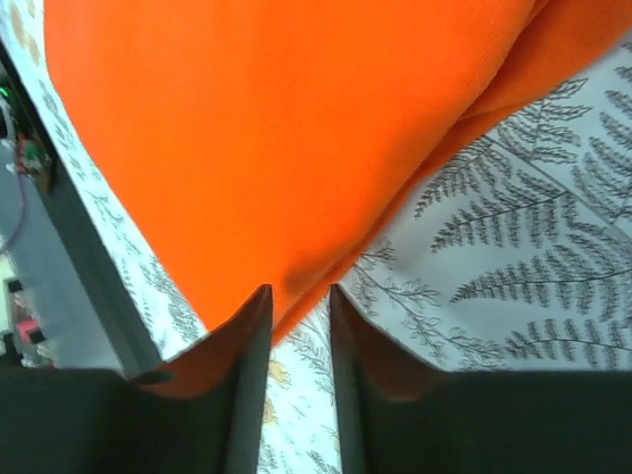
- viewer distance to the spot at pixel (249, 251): 19.0 centimetres
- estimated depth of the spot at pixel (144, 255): 32.9 centimetres
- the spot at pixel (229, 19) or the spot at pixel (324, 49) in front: the spot at pixel (324, 49)
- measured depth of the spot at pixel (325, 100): 14.2 centimetres
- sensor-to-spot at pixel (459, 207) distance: 13.8 centimetres
